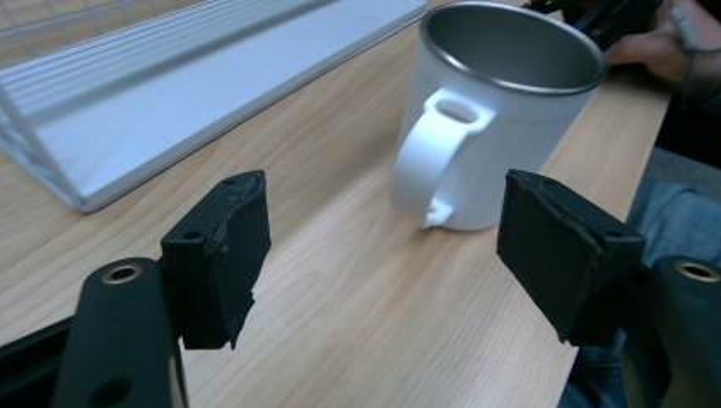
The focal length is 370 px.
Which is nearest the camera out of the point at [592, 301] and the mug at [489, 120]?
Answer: The point at [592, 301], by the look of it.
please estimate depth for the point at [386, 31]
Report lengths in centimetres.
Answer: About 37.3 cm from the camera.
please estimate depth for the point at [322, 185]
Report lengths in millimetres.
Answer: Approximately 237 mm.
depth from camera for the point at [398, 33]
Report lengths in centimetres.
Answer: The point at [398, 33] sits about 38.9 cm away.
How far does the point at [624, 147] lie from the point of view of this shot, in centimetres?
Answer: Roughly 30.1 cm from the viewpoint.
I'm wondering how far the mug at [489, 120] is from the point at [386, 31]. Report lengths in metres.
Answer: roughly 0.260 m
